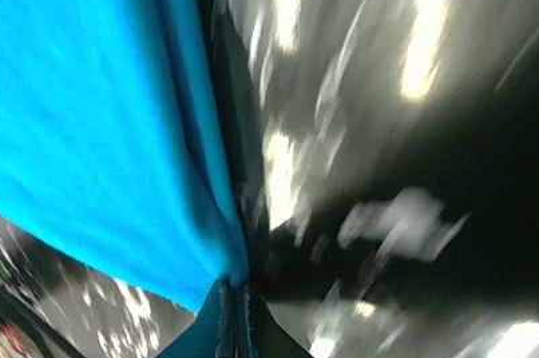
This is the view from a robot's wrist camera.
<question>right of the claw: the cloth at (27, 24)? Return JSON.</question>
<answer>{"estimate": false}</answer>
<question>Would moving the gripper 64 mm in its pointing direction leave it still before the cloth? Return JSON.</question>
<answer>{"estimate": false}</answer>
